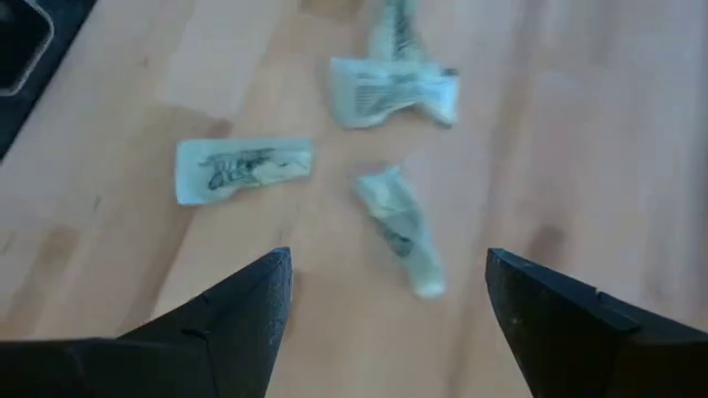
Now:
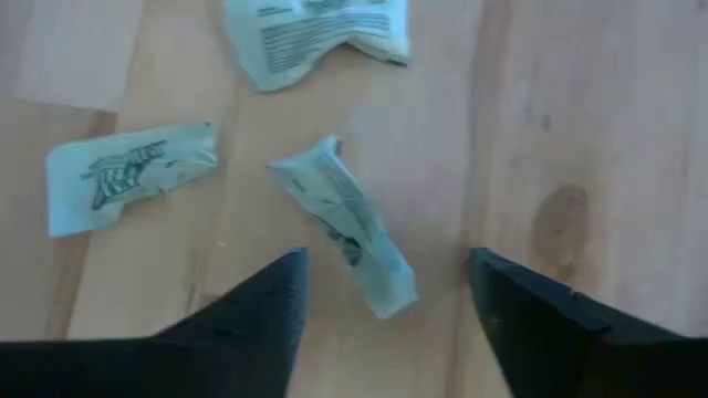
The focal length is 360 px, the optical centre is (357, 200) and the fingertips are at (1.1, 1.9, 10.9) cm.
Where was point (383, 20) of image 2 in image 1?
[440, 95]
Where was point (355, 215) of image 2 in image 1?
[408, 221]
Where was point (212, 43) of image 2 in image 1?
[311, 88]
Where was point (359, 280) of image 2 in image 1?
[405, 268]
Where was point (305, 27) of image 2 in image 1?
[387, 91]
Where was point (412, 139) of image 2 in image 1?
[449, 177]
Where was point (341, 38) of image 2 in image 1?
[410, 102]
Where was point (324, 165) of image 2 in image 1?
[394, 184]
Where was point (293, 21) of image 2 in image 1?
[379, 85]
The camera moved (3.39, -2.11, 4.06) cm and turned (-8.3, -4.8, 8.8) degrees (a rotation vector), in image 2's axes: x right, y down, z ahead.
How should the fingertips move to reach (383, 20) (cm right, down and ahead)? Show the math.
Same point in image 1: (440, 95)
Lens distortion: small
Corrected for the turn = (440, 95) rotated by (8.3, 4.8, -8.8) degrees = (455, 17)
Shift in x = 455 − 383 = 72 px
Pixels from centre = 455 − 357 = 98 px
Depth = (focal length × move right − pixels from centre × move ahead) ÷ shift = (360 × 3.39 − 98 × 4.06) ÷ 72 = (1220.4 − 397.88) ÷ 72 = 822.52 ÷ 72 = 11.4 cm
Right of the camera = (x − centre x) × depth ÷ focal length = (383 − 357) × 11.4 ÷ 360 = 0.8 cm
Down from the camera = (y − centre y) × depth ÷ focal length = (20 − 200) × 11.4 ÷ 360 = -5.7 cm
Offset = (right, down, depth) − fingertips = (0.8, -5.7, 11.4) − (1.1, 1.9, 10.9) = (-0.3, -7.6, 0.5) cm
Would closing now pinch that exact spot? no
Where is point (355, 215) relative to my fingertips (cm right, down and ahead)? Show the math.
Same point in image 1: (408, 221)
Lens distortion: small
Corrected for the turn = (408, 221) rotated by (8.3, 4.8, -8.8) degrees = (438, 158)
Shift in x = 438 − 355 = 83 px
Pixels from centre = 438 − 357 = 81 px
Depth = (focal length × move right − pixels from centre × move ahead) ÷ shift = (360 × 3.39 − 81 × 4.06) ÷ 83 = (1220.4 − 328.86) ÷ 83 = 891.54 ÷ 83 = 10.7 cm
Right of the camera = (x − centre x) × depth ÷ focal length = (355 − 357) × 10.7 ÷ 360 = -0.1 cm
Down from the camera = (y − centre y) × depth ÷ focal length = (215 − 200) × 10.7 ÷ 360 = 0.4 cm
Offset = (right, down, depth) − fingertips = (-0.1, 0.4, 10.7) − (1.1, 1.9, 10.9) = (-1.2, -1.5, -0.2) cm
Would closing now pinch that exact spot? maybe
